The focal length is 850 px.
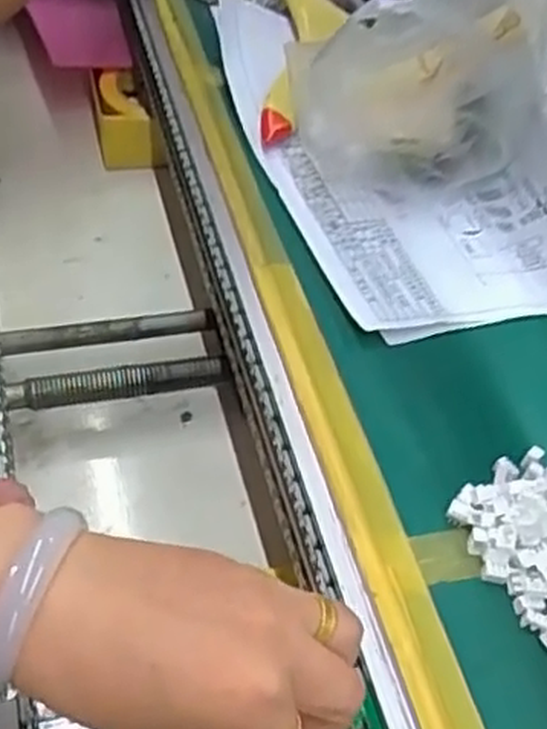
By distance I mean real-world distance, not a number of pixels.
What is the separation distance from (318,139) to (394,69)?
5.9cm

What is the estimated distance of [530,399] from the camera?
51.7 centimetres

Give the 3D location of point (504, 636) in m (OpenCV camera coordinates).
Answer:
(0.095, 0.112, 0.343)

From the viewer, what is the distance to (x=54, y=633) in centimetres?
23.8

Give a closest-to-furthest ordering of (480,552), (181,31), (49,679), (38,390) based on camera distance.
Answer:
(49,679), (480,552), (38,390), (181,31)

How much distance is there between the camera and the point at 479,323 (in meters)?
0.468

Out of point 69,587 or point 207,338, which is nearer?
point 69,587

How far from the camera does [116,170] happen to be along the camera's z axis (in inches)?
27.96

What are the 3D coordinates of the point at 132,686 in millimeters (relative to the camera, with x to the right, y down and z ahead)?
(-41, 94, 239)

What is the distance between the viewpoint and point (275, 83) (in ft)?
1.806

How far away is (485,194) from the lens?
547mm

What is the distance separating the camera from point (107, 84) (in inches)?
28.80

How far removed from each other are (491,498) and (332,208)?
0.215 m

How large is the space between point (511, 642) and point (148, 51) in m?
0.530

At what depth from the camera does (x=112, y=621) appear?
0.792 ft

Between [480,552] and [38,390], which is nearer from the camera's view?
[480,552]

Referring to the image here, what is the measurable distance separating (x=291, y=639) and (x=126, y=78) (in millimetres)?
594

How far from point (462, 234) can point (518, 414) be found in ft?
0.373

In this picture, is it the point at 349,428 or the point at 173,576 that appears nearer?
the point at 173,576

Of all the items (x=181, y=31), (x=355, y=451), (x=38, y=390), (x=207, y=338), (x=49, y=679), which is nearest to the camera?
(x=49, y=679)

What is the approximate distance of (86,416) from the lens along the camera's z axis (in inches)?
21.35

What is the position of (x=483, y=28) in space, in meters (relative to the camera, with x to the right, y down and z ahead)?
(0.116, -0.184, 0.498)

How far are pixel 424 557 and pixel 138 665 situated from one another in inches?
6.35
